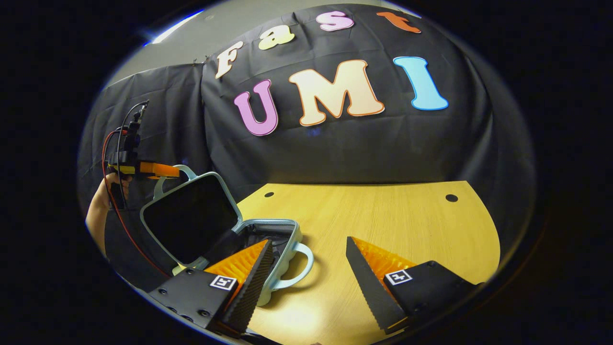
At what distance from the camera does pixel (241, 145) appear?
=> Roughly 33.4 in from the viewpoint.
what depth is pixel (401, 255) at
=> The camera is 11.3 in from pixel (401, 255).
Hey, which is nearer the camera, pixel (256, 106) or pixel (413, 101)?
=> It's pixel (413, 101).
